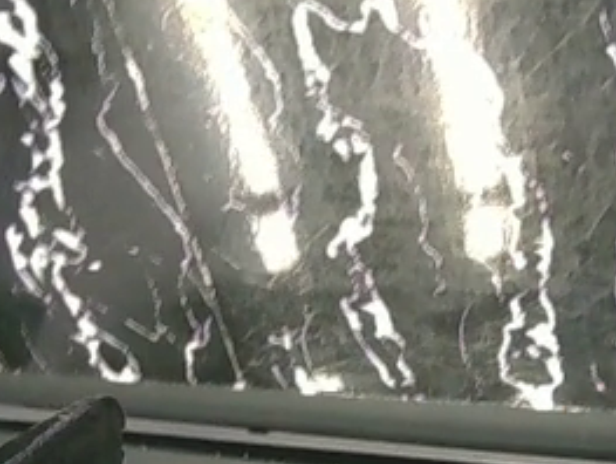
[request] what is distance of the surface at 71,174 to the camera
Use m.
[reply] The camera is 0.399 meters from the surface at 71,174.
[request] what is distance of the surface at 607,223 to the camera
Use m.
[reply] The camera is 0.296 meters from the surface at 607,223.
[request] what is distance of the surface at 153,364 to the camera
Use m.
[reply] The camera is 0.438 meters from the surface at 153,364.
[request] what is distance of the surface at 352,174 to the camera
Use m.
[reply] The camera is 0.333 meters from the surface at 352,174.
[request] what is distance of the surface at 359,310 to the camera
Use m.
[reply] The camera is 0.363 meters from the surface at 359,310.
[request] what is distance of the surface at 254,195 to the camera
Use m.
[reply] The camera is 0.359 meters from the surface at 254,195.
